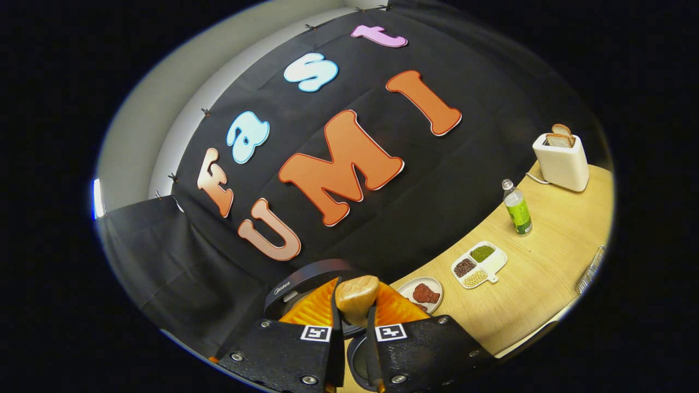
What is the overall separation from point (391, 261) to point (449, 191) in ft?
1.31

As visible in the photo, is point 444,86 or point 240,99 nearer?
point 444,86

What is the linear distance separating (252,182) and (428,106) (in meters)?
0.79

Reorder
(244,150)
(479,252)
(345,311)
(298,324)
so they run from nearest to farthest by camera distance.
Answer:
1. (298,324)
2. (345,311)
3. (479,252)
4. (244,150)

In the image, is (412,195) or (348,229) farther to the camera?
(348,229)

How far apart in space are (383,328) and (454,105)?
0.74 meters

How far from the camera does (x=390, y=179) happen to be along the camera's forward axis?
0.59m

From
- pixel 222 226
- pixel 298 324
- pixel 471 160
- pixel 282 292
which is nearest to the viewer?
pixel 298 324

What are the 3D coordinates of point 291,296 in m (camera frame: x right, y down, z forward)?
(-0.080, 0.148, 0.196)

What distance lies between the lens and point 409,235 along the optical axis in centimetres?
64.1

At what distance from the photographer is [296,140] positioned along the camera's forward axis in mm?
593

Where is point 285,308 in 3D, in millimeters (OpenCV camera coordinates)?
(-96, 180, 196)

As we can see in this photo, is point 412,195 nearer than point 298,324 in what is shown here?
No

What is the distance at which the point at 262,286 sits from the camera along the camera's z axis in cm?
82.5

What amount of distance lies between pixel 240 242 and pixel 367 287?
973 millimetres

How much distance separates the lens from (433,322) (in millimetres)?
62

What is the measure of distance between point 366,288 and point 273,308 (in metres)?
0.19

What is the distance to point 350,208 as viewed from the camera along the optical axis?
639 millimetres

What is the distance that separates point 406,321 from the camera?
74mm

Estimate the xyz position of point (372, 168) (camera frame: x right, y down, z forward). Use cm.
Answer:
(7.4, -12.4, 58.8)

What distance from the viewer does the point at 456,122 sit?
1.632ft

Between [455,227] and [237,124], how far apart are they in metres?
1.08

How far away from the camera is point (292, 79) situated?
52.3 cm
